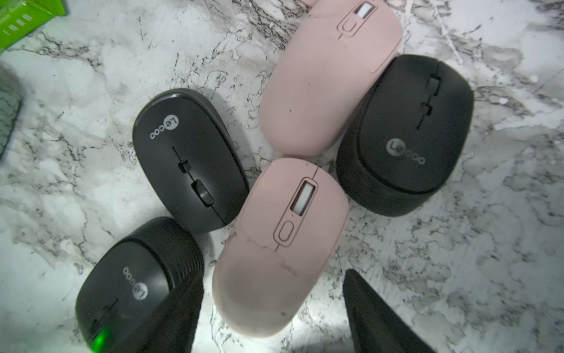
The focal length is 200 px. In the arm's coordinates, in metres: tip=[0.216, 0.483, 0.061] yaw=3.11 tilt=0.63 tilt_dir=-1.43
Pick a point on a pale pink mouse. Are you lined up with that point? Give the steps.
Pale pink mouse: pixel (280, 244)
Where the gripper would land if lowered vertically: (278, 281)
Error right in the picture ≈ 0.001 m
Error up in the picture ≈ 0.017 m
Picture right, in the arm's axes = (cos(yaw), sin(yaw)) = (cos(3.11), sin(3.11)) = (-1.000, 0.032)
Picture up, in the arm's axes = (-sin(yaw), cos(yaw)) = (-0.032, -1.000)
Move = error right · picture right + error up · picture up = 0.001 · (-1.000, 0.032) + 0.017 · (-0.032, -1.000) = (-0.002, -0.017) m
New position = tip + move = (0.216, 0.483) + (-0.002, -0.017) = (0.214, 0.466) m
Length of the move = √((-0.002)² + (-0.017)²) = 0.017 m
Lined up (within 0.02 m)? 0.017 < 0.02, so yes
